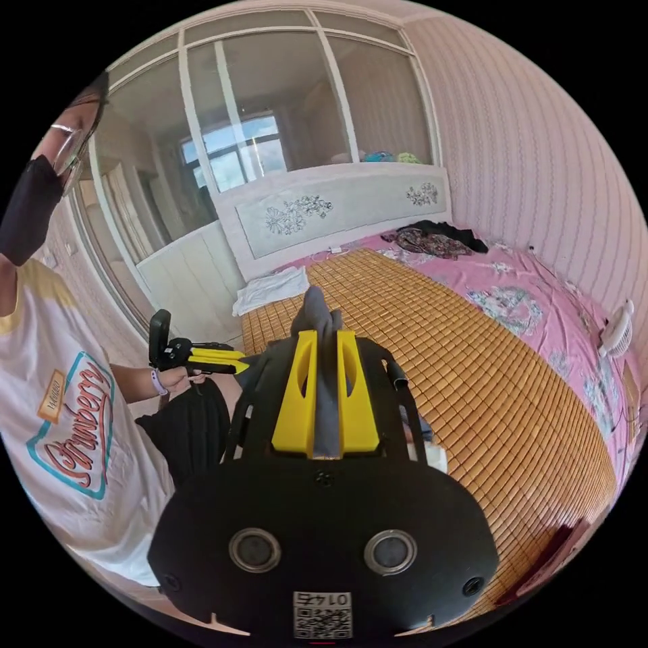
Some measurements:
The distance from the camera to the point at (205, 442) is 35.1 centimetres.
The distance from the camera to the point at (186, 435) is 34.2 centimetres.
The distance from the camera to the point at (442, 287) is 71.5 centimetres.
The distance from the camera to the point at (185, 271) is 106.1 centimetres.
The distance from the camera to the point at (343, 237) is 118.9 centimetres.
